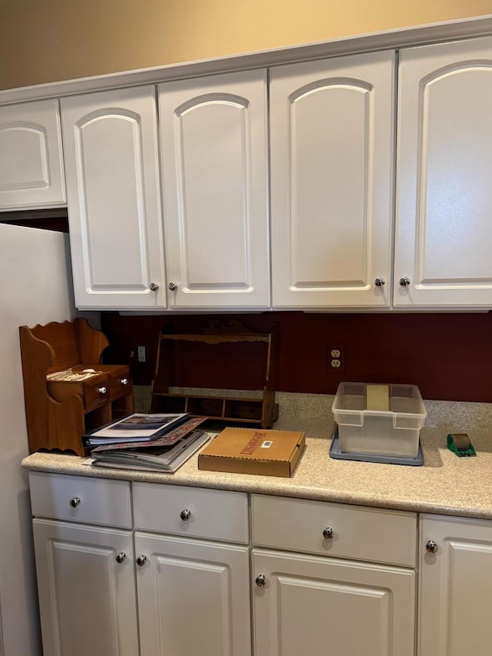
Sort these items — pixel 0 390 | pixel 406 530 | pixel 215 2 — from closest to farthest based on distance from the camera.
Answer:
1. pixel 406 530
2. pixel 0 390
3. pixel 215 2

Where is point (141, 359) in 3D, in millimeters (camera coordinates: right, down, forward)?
(-485, 149, 2220)

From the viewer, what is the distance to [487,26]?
142 cm

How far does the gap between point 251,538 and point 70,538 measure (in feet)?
2.20

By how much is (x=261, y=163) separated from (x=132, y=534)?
1343mm

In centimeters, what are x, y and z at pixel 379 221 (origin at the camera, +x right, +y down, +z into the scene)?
(43, -35, 158)

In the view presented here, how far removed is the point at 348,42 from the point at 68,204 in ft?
3.73

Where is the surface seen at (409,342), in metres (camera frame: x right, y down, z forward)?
(0.64, 0.06, 1.90)

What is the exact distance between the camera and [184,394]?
2081mm

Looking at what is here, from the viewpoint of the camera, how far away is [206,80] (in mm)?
1680

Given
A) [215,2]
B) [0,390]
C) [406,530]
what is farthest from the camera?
[215,2]

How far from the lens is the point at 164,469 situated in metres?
1.56

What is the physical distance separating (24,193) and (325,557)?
1724mm

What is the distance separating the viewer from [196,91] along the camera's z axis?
5.55ft

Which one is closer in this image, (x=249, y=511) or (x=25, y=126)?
(x=249, y=511)

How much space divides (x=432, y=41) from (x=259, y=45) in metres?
0.73

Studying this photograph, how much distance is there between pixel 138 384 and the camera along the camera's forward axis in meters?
2.24

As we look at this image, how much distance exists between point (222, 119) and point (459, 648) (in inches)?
71.1

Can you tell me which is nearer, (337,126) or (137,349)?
(337,126)

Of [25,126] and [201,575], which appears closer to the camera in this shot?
[201,575]

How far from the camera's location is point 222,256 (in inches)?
68.2

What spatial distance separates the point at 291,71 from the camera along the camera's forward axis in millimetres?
1601

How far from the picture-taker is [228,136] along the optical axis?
1.68m
